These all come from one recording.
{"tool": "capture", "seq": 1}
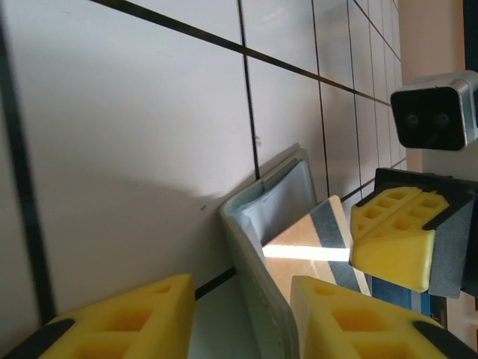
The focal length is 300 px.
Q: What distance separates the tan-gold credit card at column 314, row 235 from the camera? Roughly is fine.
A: ~6 in
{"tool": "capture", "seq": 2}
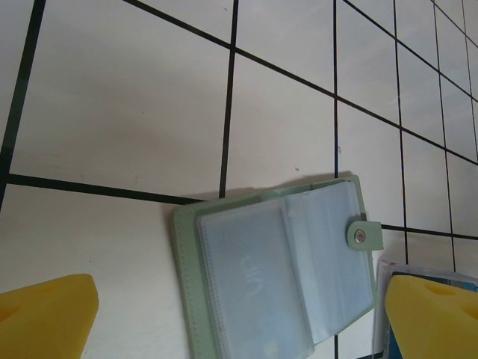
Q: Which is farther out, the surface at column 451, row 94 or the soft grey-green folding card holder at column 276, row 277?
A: the surface at column 451, row 94
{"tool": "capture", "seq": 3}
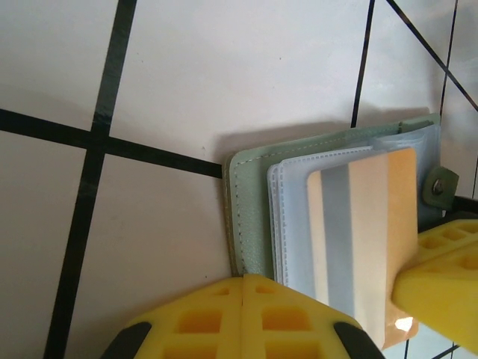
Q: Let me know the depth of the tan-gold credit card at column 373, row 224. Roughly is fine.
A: ~4 in
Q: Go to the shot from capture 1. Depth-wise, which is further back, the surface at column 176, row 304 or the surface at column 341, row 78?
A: the surface at column 341, row 78
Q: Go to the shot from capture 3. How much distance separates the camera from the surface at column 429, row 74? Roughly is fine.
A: ~7 in
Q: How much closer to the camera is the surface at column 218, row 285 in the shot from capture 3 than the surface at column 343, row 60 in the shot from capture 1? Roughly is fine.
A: 8 in
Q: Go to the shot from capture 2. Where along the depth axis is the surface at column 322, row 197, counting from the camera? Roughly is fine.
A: ~8 in
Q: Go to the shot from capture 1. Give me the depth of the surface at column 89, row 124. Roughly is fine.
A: ~3 in
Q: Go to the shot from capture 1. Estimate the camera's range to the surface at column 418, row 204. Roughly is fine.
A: ~7 in
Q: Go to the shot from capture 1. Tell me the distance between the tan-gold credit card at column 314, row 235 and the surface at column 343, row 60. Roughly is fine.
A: ~8 in
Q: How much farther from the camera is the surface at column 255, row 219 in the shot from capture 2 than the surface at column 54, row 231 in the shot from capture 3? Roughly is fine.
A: 4 in
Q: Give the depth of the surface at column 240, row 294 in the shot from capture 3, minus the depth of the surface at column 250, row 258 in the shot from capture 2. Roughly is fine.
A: -3 in
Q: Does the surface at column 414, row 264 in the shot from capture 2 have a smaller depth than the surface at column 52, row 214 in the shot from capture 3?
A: nope
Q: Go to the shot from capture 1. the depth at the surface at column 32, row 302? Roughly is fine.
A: ~3 in
